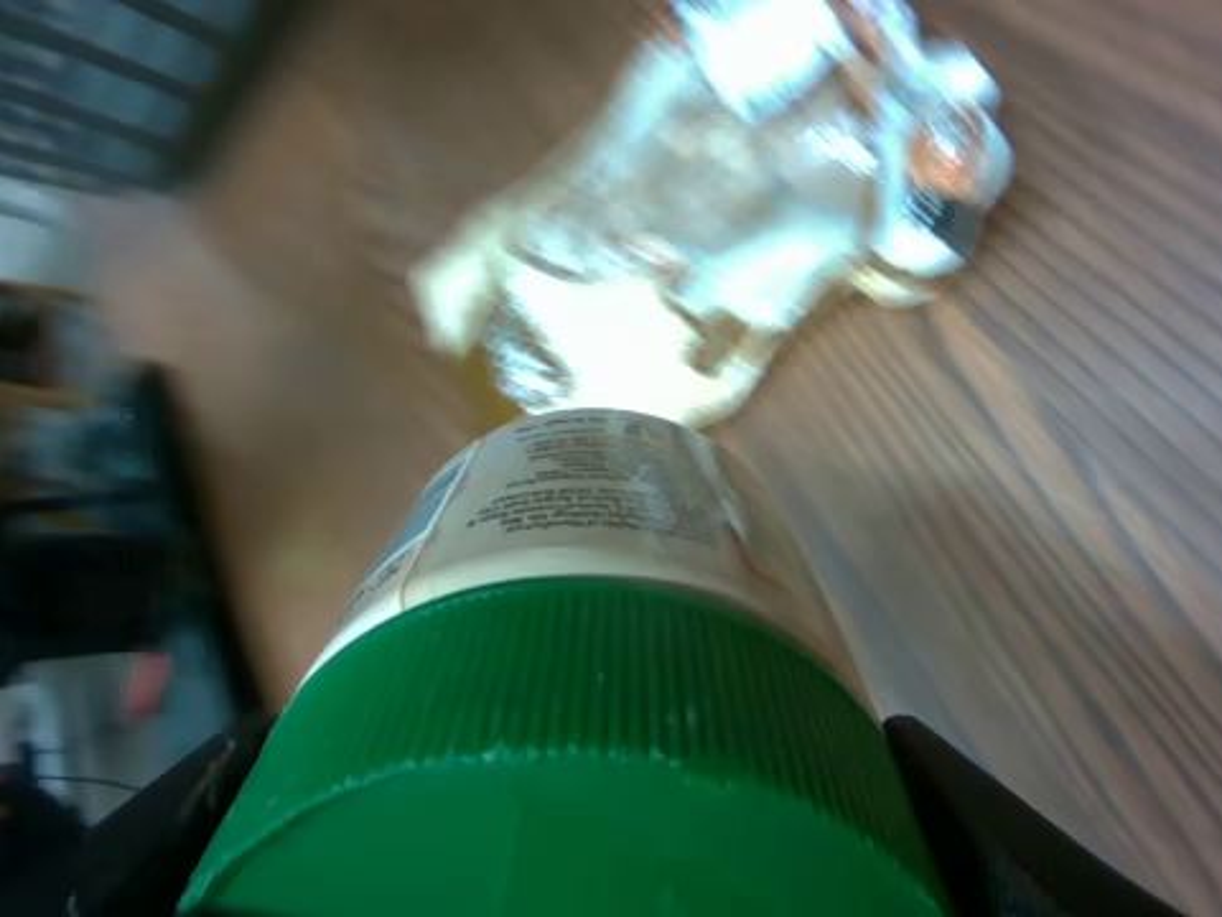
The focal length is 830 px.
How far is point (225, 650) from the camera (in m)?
0.43
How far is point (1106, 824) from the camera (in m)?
0.21
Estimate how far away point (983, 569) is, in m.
0.24
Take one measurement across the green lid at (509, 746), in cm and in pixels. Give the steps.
True size ≈ 5.6 cm
Edges: (265, 748), (883, 745)
Size in the image = √((883 − 265)² + (748 − 745)²) = 618 px
